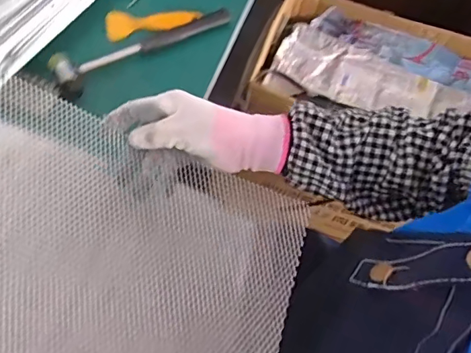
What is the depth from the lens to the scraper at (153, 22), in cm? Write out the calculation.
Edges: (104, 18), (199, 17)
Actual size parallel to the image plane ≈ 13.2 cm
Apparent size = √((199 - 104)² + (18 - 17)²) = 95 px
Focal length ≈ 470 px
Distance from the camera = focal length × actual size / apparent size = 470 × 13.2 / 95 = 65.3 cm
